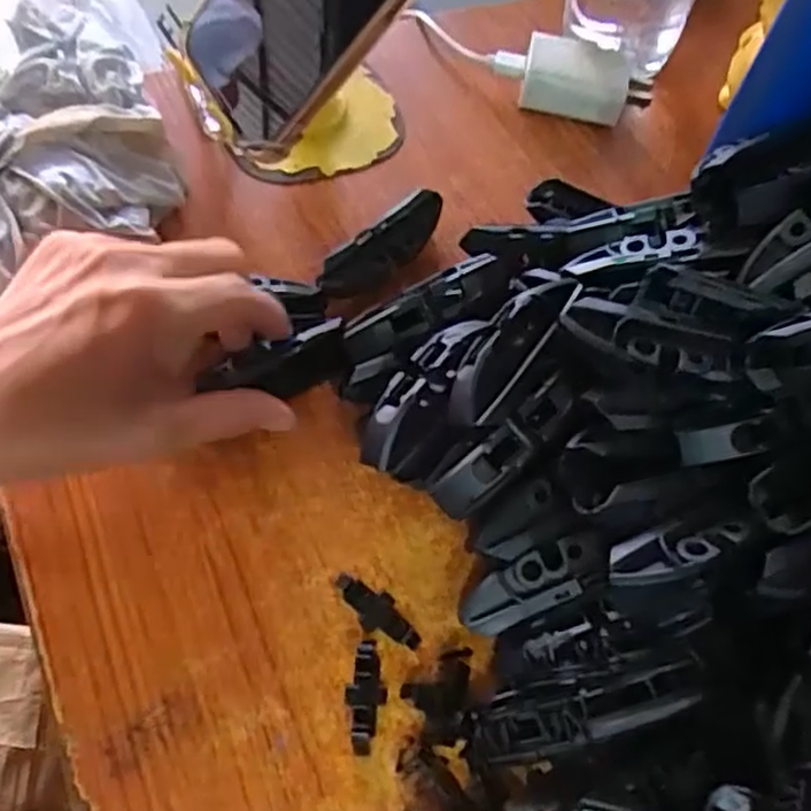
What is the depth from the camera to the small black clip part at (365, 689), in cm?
26.4
